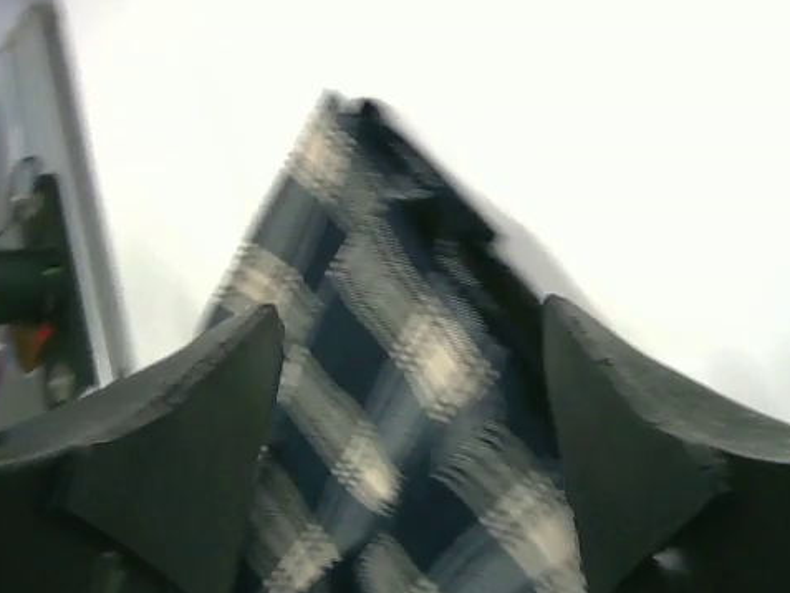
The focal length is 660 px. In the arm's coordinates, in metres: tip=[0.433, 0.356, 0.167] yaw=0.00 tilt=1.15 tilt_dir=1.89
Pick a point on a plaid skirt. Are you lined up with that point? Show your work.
Plaid skirt: pixel (381, 373)
Spot straight below the gripper: (620, 323)
Error right in the picture ≈ -0.095 m
Error up in the picture ≈ -0.018 m
Picture right, in the arm's axes = (cos(yaw), sin(yaw)) = (cos(0.00), sin(0.00)) = (1.000, 0.000)
Picture up, in the arm's axes = (-sin(yaw), cos(yaw)) = (0.000, 1.000)
Move = error right × picture right + error up × picture up = -0.095 × (1.000, 0.000) + (-0.018) × (0.000, 1.000) = (-0.095, -0.018) m
Goal = tip + move = (0.433, 0.356) + (-0.095, -0.018) = (0.338, 0.338) m
Length of the move = √((-0.095)² + (-0.018)²) = 0.097 m
Lined up (within 0.02 m)? 0.097 ≥ 0.02, so no
